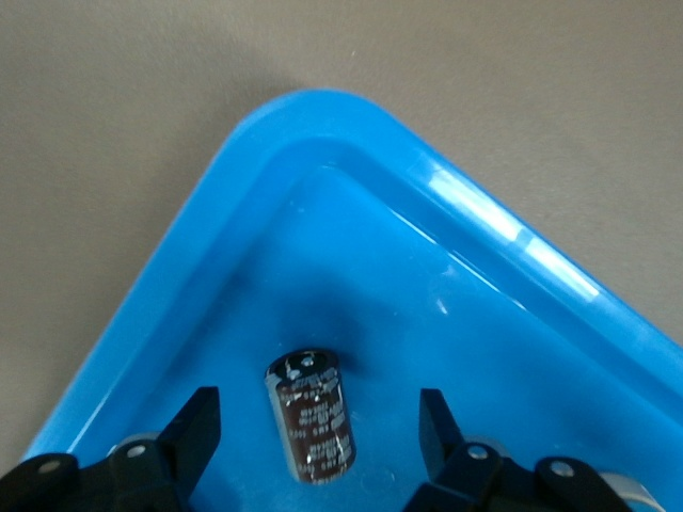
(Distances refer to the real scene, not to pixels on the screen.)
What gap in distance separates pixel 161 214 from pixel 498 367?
0.509ft

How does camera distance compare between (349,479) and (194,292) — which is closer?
(194,292)

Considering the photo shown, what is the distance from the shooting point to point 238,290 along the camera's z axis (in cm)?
16.7

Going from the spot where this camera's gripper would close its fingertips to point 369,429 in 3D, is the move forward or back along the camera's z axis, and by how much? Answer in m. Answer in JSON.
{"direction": "forward", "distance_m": 0.024}

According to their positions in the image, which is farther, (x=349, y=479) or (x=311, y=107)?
(x=349, y=479)

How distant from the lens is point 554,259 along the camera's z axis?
0.14m

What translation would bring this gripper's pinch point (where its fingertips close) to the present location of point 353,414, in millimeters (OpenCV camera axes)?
(14, 7, 21)

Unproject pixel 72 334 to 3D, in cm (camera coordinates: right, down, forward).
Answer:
(-11.5, 3.1, 17.3)

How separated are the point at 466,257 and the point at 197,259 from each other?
0.333 ft

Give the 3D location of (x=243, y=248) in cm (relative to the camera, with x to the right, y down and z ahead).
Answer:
(-3.9, -0.5, 16.0)

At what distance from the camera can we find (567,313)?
152 mm

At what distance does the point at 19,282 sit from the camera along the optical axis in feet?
0.55

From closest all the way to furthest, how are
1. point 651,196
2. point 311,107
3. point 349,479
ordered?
point 311,107
point 651,196
point 349,479

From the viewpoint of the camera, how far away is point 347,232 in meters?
0.16

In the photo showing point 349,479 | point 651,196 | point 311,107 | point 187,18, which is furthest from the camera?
point 349,479

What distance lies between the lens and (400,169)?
131 mm

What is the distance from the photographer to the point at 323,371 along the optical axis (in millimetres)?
160

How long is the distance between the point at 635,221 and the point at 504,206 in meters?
0.07

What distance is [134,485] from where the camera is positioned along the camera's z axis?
0.294ft

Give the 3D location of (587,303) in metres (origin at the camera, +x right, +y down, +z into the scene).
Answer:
(0.086, 0.015, 0.145)

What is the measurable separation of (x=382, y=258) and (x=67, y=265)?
4.99 inches

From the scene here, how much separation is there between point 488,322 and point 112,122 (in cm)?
16.8

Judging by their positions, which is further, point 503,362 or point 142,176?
point 503,362

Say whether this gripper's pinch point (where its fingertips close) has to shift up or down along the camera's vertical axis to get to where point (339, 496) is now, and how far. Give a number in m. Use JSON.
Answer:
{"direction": "down", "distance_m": 0.051}

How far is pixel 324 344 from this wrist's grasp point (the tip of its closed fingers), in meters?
0.03

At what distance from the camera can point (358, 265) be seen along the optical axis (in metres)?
0.17

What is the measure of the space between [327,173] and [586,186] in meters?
0.10
